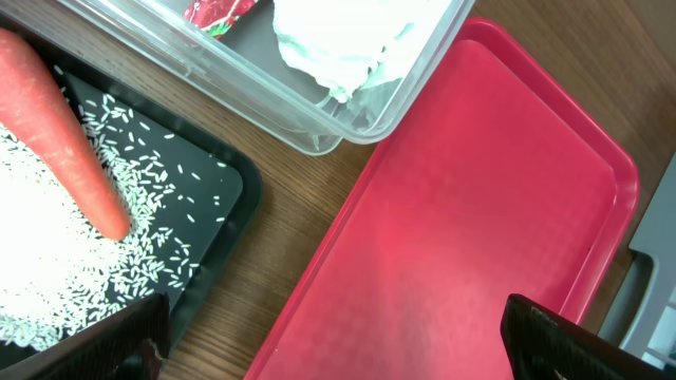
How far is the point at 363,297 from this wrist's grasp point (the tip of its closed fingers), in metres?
0.21

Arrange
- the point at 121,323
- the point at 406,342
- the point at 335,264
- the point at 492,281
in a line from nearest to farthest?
the point at 121,323, the point at 335,264, the point at 406,342, the point at 492,281

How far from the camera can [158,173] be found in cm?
23.5

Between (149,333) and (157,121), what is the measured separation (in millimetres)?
184

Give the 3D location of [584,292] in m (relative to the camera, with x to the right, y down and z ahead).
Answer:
(0.265, 0.109, 0.365)

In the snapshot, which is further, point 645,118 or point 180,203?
point 645,118

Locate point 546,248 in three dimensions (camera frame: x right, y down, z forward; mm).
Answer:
(217, 60, 355)

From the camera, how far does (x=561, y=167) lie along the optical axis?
353 millimetres

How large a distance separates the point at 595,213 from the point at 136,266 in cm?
44.6

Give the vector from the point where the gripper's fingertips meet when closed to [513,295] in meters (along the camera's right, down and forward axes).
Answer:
(0.048, -0.006, -0.004)

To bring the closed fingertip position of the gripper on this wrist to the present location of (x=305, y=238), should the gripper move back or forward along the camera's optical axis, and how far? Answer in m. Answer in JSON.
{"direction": "forward", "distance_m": 0.179}

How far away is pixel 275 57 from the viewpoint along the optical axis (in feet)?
0.82

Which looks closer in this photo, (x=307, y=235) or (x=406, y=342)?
(x=307, y=235)

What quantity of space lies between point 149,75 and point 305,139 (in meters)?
0.12

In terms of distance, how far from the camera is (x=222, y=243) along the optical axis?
250mm

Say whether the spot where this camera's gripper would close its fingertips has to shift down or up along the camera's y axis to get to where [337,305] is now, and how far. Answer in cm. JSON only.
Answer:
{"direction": "down", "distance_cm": 6.1}

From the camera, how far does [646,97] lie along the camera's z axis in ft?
1.29

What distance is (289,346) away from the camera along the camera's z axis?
27.5 cm

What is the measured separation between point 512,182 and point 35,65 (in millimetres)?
374

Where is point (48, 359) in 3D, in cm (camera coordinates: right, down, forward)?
(-5.2, 3.0, 6.0)

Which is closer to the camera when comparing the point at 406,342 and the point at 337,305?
the point at 337,305

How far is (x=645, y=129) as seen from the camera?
1.297ft

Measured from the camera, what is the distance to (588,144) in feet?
1.19

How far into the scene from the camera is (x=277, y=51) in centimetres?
25.0

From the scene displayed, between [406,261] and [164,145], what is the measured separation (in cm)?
21.4

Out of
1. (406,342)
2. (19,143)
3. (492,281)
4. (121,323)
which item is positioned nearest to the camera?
(121,323)

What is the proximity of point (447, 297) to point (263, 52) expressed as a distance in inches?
10.37
